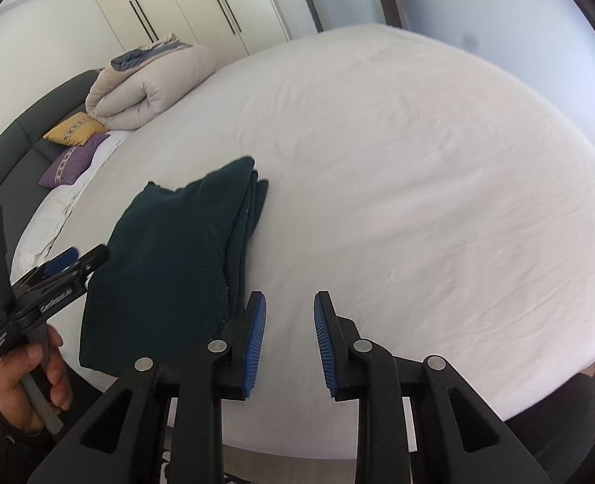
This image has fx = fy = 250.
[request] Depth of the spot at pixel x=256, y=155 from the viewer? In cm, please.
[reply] 37.7 centimetres
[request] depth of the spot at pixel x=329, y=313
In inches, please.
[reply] 4.1 inches
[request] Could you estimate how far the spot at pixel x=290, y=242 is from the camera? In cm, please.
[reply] 24.8 centimetres
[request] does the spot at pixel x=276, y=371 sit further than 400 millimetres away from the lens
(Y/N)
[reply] N
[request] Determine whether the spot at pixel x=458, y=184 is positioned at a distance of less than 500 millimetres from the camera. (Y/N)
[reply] Y
